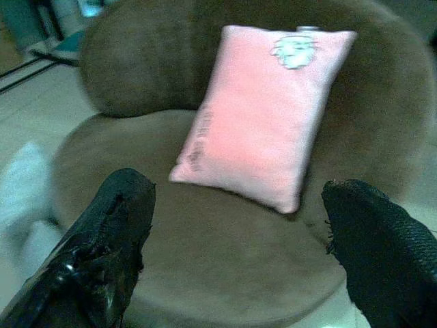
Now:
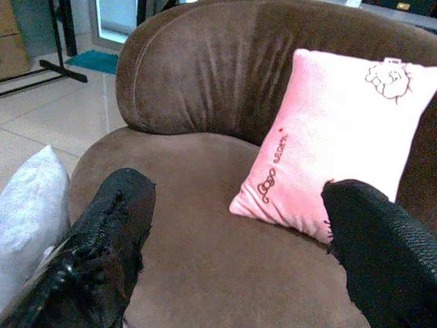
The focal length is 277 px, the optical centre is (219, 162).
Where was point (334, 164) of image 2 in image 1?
[247, 132]
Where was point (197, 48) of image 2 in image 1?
[141, 36]
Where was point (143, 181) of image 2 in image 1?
on the gripper
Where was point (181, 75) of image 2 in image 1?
[132, 63]
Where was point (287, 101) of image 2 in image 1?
[215, 79]
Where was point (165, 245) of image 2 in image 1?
hidden
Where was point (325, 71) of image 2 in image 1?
[244, 47]
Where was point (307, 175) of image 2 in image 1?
[226, 144]
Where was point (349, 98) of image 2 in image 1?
[261, 71]
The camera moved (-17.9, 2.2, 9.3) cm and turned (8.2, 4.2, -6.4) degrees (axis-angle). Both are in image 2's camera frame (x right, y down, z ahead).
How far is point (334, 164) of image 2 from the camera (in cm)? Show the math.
Same point in image 1: (247, 132)
Lens distortion: small
Without the rotation = (247, 132) rotated by (-8.2, -4.2, 6.4) degrees = (227, 174)
Disparity in x = 227 - 334 = -107 px
Pixels from centre = 227 - 219 = 8 px
Depth = (focal length × move right - pixels from centre × move ahead) / disparity = (277 × (-17.9) - 8 × 9.3) / (-107) = (-4958.3 - 74.4) / (-107) = -5032.7 / (-107) = 47.0 cm
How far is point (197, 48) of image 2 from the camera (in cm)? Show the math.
Same point in image 1: (141, 36)
Lens distortion: small
Without the rotation = (141, 36) rotated by (-8.2, -4.2, 6.4) degrees = (136, 71)
Disparity in x = 136 - 197 = -61 px
Pixels from centre = 136 - 219 = -83 px
Depth = (focal length × move right - pixels from centre × move ahead) / disparity = (277 × (-17.9) - (-83) × 9.3) / (-61) = (-4958.3 - (-771.9)) / (-61) = -4186.4 / (-61) = 68.6 cm
